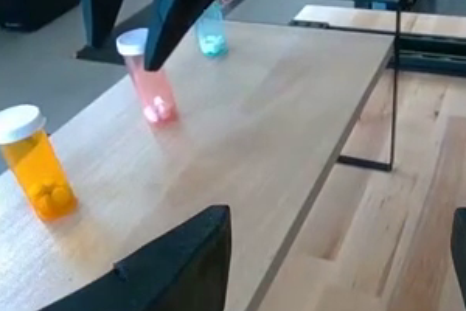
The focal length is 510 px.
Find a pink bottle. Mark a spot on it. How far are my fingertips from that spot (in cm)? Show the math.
Where the fingertips would meet: pixel (352, 232), depth ≈ 11.0 cm
Pink bottle: pixel (153, 86), depth ≈ 33.6 cm
Ahead = object depth − fingertip depth = 33.6 − 11.0 = 22.6 cm
Right of the fingertips ≈ -11.2 cm
Down from the fingertips ≈ -5.8 cm
Straight-line distance = √(ahead² + right² + down²) = √(22.6² + (-11.2)² + (-5.8)²) = 25.9 cm
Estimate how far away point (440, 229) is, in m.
0.44
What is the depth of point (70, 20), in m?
3.03
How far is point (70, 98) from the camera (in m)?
2.31
